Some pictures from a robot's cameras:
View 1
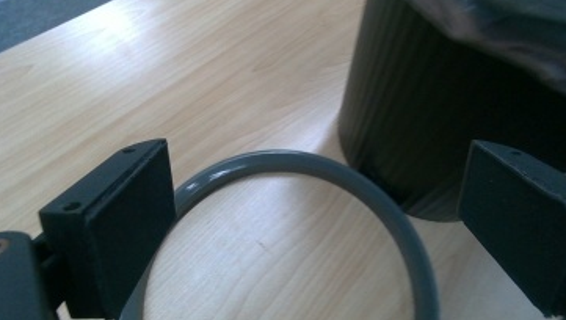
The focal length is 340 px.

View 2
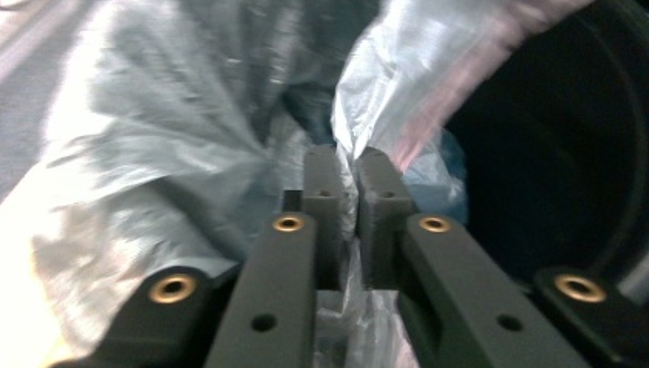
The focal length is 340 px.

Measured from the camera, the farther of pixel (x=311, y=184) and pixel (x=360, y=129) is pixel (x=360, y=129).
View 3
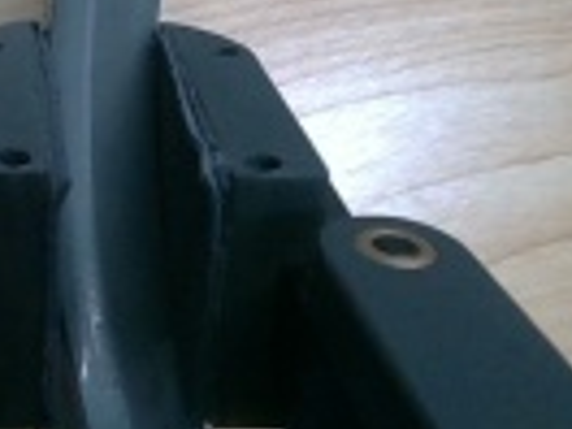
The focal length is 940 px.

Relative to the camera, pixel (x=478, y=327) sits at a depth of 0.074 m.
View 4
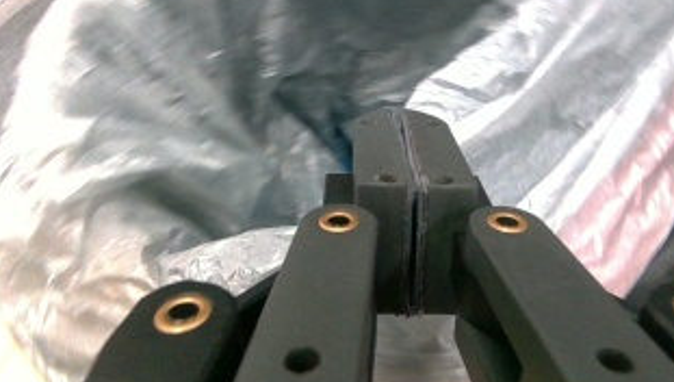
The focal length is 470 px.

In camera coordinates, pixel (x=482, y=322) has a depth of 0.079 m.
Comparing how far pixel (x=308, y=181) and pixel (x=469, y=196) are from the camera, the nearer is pixel (x=469, y=196).
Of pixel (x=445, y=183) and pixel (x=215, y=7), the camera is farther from pixel (x=215, y=7).
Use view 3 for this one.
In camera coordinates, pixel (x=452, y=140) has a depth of 0.157 m.
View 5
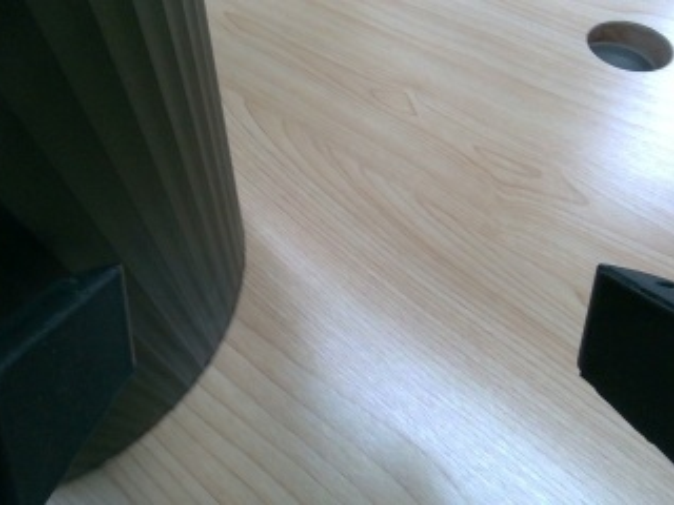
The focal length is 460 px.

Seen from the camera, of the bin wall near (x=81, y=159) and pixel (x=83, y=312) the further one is the bin wall near (x=81, y=159).
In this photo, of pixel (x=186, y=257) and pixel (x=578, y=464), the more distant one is pixel (x=578, y=464).
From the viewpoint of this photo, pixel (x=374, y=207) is 0.227 m away.
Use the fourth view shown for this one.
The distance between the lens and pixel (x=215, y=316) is 0.062 m.
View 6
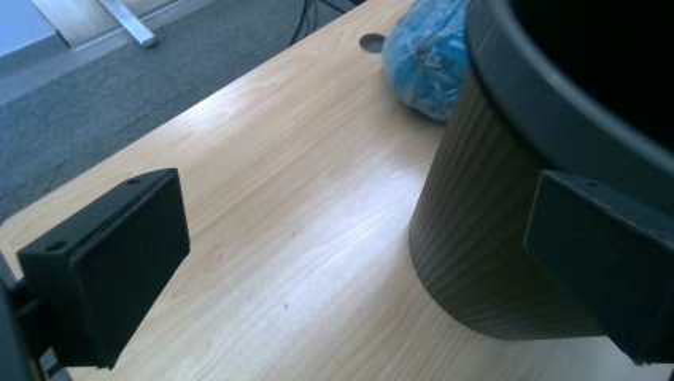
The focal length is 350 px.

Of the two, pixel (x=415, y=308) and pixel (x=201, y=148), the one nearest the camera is pixel (x=415, y=308).
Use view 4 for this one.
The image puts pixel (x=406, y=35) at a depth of 0.291 m.
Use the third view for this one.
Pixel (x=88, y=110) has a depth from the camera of 0.096 m.
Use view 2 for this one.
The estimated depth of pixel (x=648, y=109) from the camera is 0.155 m.
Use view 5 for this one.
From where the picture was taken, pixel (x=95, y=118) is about 0.084 m away.
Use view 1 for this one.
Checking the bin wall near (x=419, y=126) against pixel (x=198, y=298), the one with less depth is the bin wall near (x=419, y=126).
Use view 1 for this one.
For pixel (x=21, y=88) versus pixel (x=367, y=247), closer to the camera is pixel (x=367, y=247).
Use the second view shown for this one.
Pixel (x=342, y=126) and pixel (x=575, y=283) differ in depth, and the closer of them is pixel (x=575, y=283).
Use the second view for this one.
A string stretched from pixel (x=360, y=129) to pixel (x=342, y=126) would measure 0.011 m.
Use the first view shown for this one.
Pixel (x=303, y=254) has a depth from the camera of 0.302 m.
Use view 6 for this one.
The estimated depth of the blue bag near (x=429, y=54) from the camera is 0.375 m.
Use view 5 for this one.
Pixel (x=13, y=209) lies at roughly 0.082 m from the camera.
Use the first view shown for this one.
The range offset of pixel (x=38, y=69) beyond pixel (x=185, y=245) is 0.087 m.
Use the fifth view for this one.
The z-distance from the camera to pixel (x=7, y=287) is 0.079 m.
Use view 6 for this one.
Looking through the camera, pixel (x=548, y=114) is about 0.120 m away.
